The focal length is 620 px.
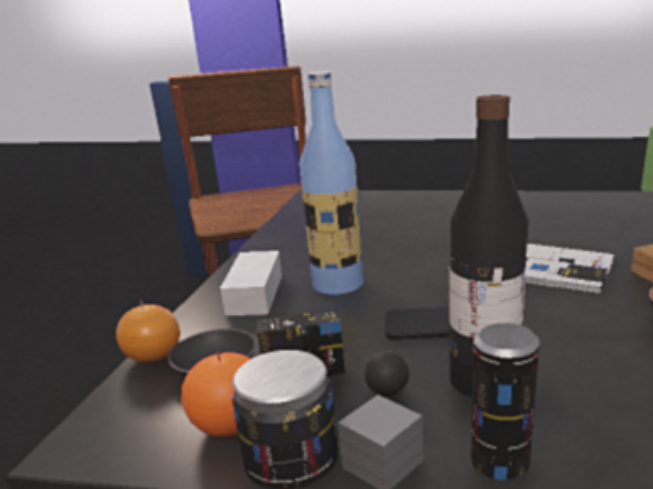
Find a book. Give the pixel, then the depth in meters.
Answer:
[567,268], 0.888 meters

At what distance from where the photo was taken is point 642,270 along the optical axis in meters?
0.864

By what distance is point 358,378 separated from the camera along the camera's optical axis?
686 millimetres

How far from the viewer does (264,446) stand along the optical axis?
50.9 centimetres

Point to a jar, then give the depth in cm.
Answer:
(286, 419), 49.9 cm

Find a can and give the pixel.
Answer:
[503, 400]

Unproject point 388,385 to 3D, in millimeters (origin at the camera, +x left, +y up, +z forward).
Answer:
(-65, -146, 624)

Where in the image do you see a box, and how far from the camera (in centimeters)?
[306, 336], 67.5 centimeters

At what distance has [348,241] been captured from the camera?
878 mm

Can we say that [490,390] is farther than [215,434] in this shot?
No

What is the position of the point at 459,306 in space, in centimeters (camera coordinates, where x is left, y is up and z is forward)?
(-13.4, -6.2, 60.6)

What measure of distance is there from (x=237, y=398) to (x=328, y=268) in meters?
0.390

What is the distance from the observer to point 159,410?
666 mm

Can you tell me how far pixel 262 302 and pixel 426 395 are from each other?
0.976 ft

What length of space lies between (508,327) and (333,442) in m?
0.186

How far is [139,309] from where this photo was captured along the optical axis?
753mm

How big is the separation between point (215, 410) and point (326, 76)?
45.6 centimetres

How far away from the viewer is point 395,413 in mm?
533

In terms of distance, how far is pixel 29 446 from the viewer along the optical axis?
170.6cm
